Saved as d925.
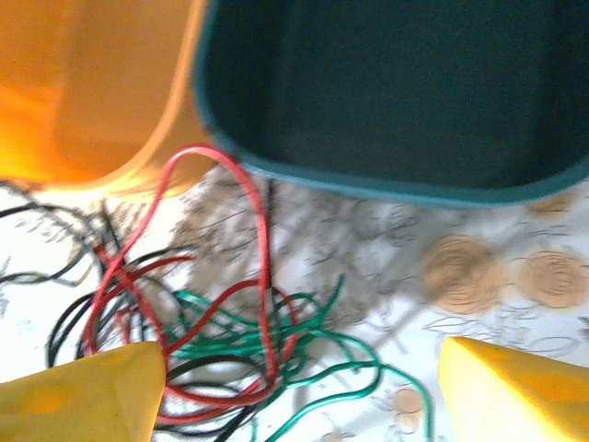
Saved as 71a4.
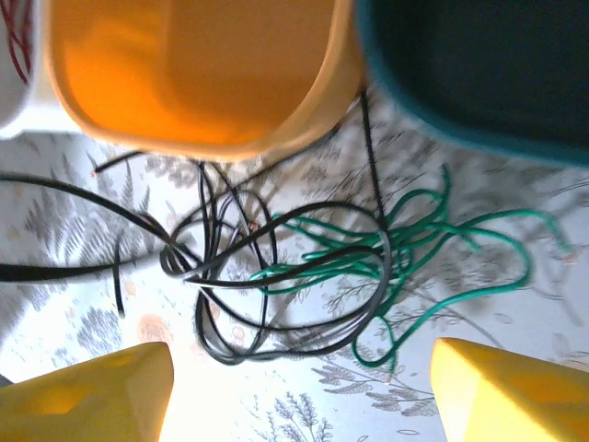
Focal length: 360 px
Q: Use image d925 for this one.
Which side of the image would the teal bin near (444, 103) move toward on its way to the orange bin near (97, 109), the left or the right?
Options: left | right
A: left
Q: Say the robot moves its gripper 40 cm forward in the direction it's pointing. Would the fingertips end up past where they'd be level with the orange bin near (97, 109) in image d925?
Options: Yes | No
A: Yes
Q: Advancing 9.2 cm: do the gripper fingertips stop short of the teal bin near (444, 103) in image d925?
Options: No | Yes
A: Yes
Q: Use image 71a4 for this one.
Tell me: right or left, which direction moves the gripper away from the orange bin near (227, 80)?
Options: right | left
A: right
